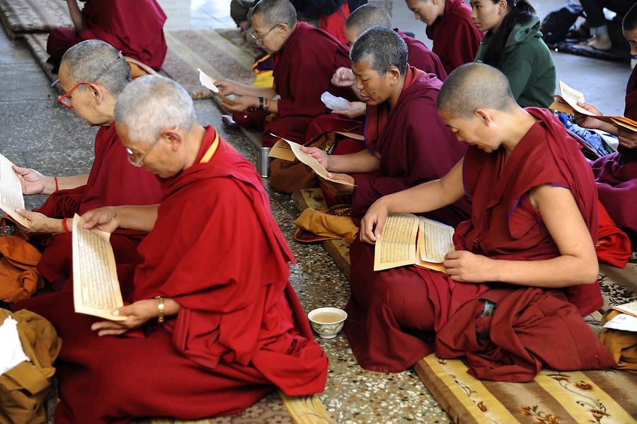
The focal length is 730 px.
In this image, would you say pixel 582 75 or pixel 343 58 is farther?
pixel 582 75

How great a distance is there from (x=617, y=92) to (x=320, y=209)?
4.34 m

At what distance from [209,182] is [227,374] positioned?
70cm

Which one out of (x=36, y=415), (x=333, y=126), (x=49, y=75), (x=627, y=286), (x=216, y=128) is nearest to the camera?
(x=36, y=415)

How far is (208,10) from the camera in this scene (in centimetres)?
1134

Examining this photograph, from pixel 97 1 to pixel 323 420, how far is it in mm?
6104

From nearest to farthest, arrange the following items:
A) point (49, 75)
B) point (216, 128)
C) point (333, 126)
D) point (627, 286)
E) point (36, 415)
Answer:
point (36, 415)
point (627, 286)
point (333, 126)
point (216, 128)
point (49, 75)

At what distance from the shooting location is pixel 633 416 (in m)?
2.67

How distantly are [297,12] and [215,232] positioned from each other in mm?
5700

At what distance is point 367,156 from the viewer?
4.36 metres

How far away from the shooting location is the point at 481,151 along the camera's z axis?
3.18 m

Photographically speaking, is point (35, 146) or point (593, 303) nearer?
point (593, 303)

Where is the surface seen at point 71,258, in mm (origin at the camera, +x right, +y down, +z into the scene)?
(-1142, 216, 3359)

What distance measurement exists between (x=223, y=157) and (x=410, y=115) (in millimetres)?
1427

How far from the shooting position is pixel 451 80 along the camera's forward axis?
2953mm

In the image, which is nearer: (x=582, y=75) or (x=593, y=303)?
(x=593, y=303)

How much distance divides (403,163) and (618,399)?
5.36 ft

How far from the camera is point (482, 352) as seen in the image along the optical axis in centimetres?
300

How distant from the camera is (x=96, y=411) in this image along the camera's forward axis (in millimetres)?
2564

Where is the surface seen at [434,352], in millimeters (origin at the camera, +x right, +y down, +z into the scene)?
(492, 598, 3092)

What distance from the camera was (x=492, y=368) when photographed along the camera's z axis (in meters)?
2.90

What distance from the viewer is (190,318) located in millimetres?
2609

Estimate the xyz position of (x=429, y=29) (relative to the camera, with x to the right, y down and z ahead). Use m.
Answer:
(0.91, -1.50, 5.98)
